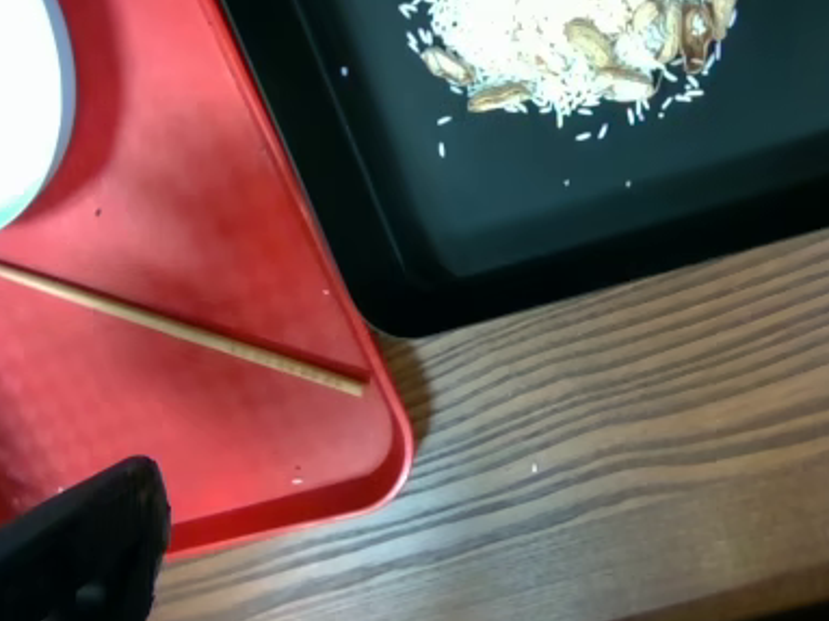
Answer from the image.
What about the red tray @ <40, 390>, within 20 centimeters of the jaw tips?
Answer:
No
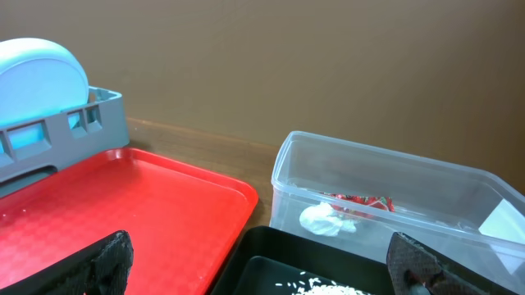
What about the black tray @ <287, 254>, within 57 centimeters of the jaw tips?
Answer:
Yes
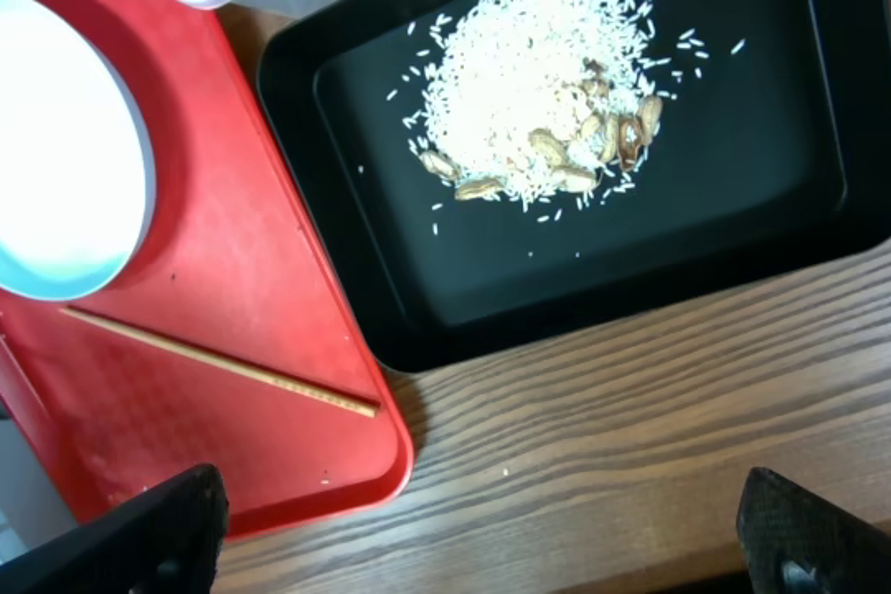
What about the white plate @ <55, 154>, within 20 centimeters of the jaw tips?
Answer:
No
